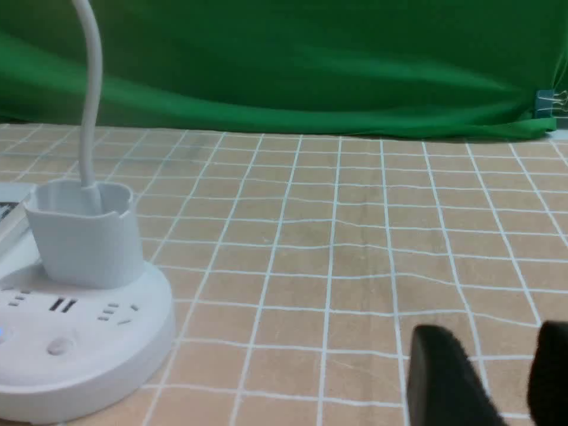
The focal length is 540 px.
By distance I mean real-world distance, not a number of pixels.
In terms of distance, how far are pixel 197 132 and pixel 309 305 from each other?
34.7 cm

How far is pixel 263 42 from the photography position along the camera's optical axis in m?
0.62

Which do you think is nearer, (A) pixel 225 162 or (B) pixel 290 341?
(B) pixel 290 341

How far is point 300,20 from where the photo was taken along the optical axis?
2.000 feet

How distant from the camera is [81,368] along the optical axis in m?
0.30

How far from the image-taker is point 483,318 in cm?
36.4

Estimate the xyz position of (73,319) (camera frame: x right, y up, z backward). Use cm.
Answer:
(-12.8, -6.5, -33.0)

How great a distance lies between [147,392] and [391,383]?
0.14 metres

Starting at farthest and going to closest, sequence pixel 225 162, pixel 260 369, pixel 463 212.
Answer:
1. pixel 225 162
2. pixel 463 212
3. pixel 260 369

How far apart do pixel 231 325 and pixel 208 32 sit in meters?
0.39

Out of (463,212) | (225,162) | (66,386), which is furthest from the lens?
(225,162)

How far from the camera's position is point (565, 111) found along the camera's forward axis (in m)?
0.65

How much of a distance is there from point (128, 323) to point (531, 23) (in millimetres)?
526

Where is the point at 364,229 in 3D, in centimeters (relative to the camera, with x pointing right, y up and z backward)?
(7.0, -1.5, -46.2)

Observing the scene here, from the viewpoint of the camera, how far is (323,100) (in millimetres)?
652

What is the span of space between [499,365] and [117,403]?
229 millimetres

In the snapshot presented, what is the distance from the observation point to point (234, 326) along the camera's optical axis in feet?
1.20

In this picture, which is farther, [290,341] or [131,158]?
[131,158]

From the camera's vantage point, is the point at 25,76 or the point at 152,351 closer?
the point at 152,351

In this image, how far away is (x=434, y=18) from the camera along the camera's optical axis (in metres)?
0.59

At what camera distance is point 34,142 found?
645mm

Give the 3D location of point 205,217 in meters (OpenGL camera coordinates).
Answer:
(-0.072, -0.004, -0.489)

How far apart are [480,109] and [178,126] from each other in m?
0.36
